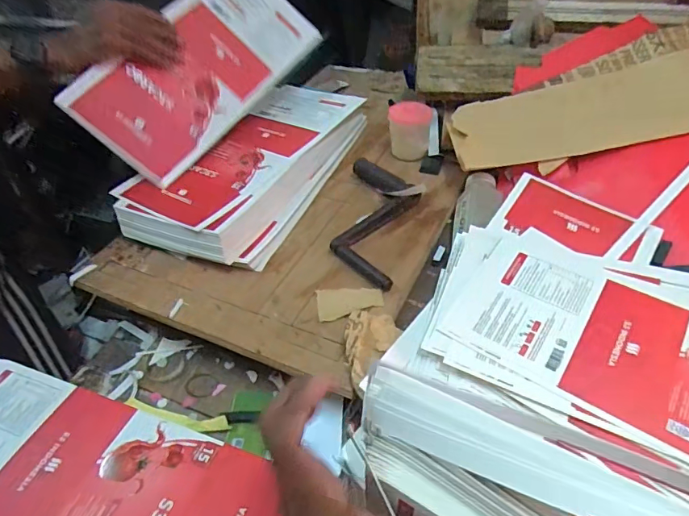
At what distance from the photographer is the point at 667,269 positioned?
52.6 centimetres

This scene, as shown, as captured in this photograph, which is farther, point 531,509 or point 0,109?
point 0,109

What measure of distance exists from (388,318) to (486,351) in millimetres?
106

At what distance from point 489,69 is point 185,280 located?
1.839 ft

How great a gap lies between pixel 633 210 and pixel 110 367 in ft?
2.25

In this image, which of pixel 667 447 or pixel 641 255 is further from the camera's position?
pixel 641 255

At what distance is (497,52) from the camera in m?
0.76

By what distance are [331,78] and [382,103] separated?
159mm

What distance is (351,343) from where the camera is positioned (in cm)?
46.9

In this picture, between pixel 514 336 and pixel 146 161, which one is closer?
pixel 514 336

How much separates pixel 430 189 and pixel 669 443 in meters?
0.41

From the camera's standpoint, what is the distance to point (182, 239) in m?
0.58

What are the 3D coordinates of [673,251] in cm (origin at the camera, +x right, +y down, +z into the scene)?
(38.5, -0.7, 54.2)

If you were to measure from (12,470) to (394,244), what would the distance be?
455 millimetres

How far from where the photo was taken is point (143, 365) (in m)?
0.58

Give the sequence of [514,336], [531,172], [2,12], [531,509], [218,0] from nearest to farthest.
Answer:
1. [531,509]
2. [514,336]
3. [531,172]
4. [218,0]
5. [2,12]

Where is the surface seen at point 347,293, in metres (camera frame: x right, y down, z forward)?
(0.003, 0.041, 0.538)

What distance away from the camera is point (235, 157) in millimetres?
692

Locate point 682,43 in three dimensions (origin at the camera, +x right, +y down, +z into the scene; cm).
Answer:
(51.1, -32.5, 70.5)

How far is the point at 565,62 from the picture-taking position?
0.72 meters

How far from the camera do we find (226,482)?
1.302 ft

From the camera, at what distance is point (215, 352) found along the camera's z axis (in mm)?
582

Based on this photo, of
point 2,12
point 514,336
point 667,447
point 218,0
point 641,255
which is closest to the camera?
point 667,447
